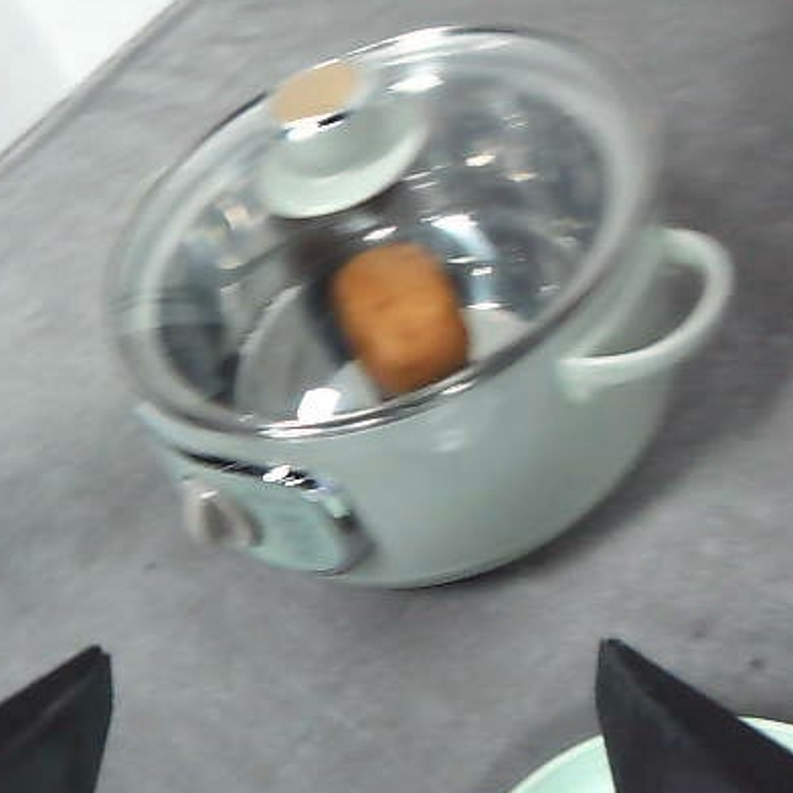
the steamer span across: 22.7 centimetres.
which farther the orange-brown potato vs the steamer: The orange-brown potato.
